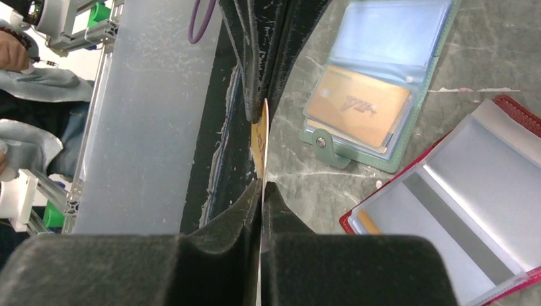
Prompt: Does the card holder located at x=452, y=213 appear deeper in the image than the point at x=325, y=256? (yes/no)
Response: yes

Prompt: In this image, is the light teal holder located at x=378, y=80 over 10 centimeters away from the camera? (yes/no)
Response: yes

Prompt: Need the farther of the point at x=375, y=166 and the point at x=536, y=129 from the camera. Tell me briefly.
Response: Looks like the point at x=375, y=166.

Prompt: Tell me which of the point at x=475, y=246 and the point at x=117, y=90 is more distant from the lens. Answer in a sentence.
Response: The point at x=117, y=90 is deeper.

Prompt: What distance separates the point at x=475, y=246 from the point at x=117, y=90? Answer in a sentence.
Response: The distance is about 65.4 centimeters.

